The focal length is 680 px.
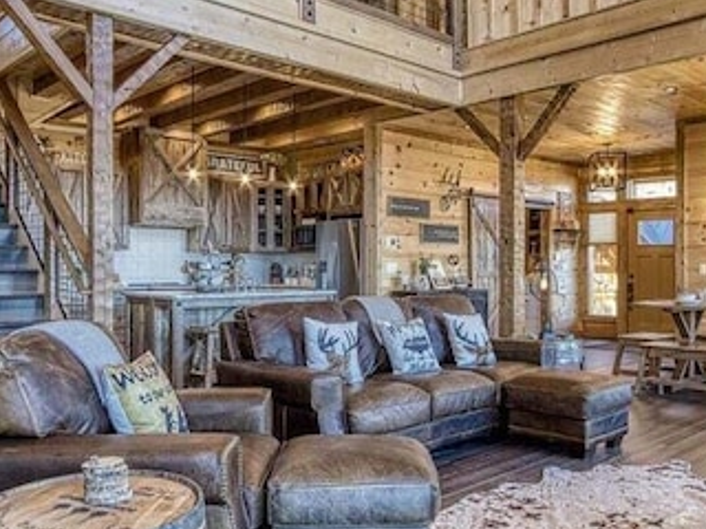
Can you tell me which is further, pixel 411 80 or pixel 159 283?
pixel 159 283

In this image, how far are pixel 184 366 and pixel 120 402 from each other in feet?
11.1

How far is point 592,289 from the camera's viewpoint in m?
11.6

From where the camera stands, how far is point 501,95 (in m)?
6.67

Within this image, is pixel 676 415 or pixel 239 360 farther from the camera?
pixel 676 415

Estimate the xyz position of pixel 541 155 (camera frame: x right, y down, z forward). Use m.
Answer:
(2.99, -1.74, 10.82)

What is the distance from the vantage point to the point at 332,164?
936 cm

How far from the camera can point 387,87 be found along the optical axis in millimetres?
6342

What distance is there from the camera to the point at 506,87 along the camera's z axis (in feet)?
21.7

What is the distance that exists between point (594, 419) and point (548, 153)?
7.07 m

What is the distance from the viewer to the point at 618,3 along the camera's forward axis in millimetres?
5729

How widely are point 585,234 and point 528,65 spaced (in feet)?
19.2

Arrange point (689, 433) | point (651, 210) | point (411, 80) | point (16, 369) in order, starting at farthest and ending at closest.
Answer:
point (651, 210) > point (411, 80) > point (689, 433) > point (16, 369)

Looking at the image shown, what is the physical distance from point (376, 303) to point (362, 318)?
0.21m

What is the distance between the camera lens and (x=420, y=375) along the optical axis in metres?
4.65

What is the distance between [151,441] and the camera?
2345 mm

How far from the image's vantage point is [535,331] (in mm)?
10880

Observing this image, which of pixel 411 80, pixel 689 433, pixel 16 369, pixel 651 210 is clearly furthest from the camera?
pixel 651 210

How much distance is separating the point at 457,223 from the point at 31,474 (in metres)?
7.78

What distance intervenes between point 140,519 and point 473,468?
9.41ft

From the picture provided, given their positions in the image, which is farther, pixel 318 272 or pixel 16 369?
pixel 318 272

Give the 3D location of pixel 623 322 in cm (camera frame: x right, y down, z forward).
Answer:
(433, 93, 1097)

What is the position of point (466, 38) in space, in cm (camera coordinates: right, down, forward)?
(117, -232, 698)
